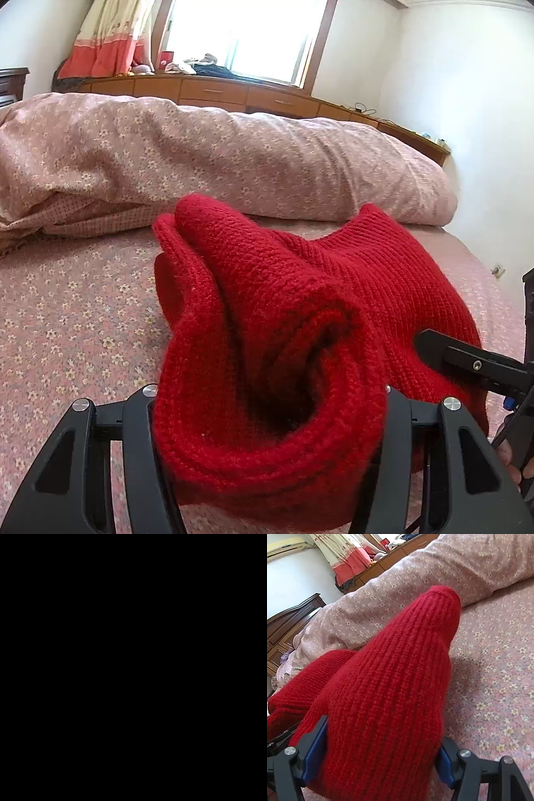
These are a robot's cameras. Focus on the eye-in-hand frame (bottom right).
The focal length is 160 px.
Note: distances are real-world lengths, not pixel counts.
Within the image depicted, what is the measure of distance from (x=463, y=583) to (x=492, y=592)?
85 millimetres

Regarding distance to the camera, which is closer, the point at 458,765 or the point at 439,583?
the point at 458,765

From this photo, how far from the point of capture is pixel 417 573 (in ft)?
0.972

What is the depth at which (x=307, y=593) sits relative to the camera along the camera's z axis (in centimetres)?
168.9

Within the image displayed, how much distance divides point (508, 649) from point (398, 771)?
21.6 centimetres

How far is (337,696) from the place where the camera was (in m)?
0.090

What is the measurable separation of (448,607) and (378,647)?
86 mm

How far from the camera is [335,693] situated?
9.3cm

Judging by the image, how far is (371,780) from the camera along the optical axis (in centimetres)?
6.8

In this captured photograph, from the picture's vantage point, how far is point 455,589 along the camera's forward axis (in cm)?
29.4

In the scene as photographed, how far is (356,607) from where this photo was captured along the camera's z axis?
363mm

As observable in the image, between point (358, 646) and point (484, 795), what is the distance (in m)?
0.397

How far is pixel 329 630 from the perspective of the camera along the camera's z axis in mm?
408

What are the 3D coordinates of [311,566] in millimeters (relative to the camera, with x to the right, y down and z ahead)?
(-1265, -1579, 1785)

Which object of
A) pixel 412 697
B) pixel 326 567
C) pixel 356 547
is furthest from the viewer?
pixel 326 567

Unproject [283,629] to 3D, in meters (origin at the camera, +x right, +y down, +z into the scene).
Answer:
(-1.203, -0.425, 1.298)

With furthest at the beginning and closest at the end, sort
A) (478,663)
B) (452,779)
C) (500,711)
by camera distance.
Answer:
(478,663)
(500,711)
(452,779)

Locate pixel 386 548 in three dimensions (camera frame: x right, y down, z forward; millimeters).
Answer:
(-124, -1760, 1867)

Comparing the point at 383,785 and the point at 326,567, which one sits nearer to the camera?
the point at 383,785

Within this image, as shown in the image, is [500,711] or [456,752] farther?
[500,711]

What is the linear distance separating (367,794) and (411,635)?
106 millimetres

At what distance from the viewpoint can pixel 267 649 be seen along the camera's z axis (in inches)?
44.03

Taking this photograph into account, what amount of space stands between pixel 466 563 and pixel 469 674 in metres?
0.235
